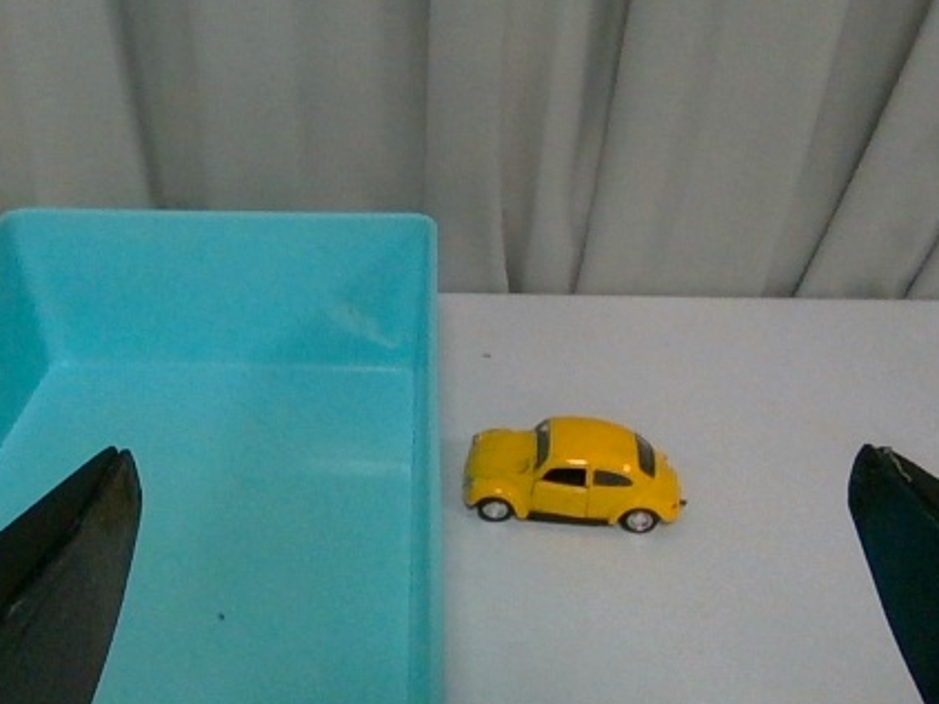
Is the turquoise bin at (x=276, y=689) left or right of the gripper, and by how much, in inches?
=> 2.2 in to the left.
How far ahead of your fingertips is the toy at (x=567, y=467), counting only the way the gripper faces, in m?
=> 0.221 m.
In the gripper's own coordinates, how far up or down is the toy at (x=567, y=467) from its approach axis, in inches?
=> 8.1 in down.
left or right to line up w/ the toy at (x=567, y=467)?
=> Right.
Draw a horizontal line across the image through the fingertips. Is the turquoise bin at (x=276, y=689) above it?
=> No.
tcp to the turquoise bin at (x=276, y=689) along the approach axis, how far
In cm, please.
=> 13.5 cm.
